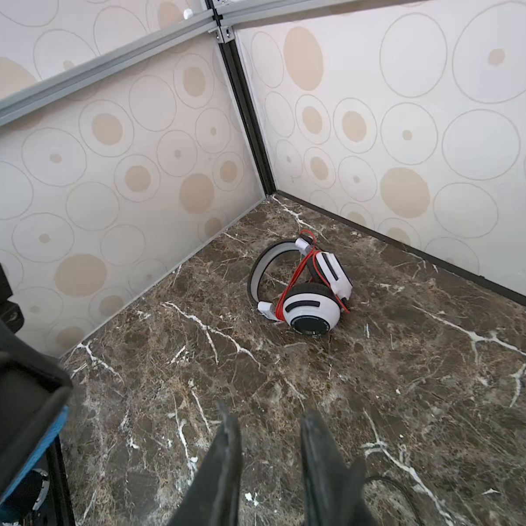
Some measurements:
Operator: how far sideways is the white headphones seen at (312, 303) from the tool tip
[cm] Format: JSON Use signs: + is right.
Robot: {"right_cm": 6.9}
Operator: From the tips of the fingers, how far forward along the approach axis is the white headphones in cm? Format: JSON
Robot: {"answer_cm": 33.0}
